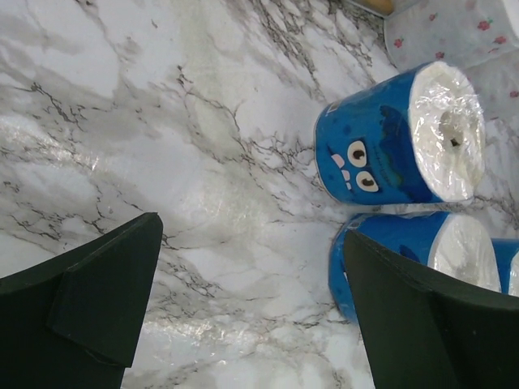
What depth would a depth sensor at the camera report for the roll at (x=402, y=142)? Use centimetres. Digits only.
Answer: 22.2
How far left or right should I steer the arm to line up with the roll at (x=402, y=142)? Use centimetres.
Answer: 10.5 right
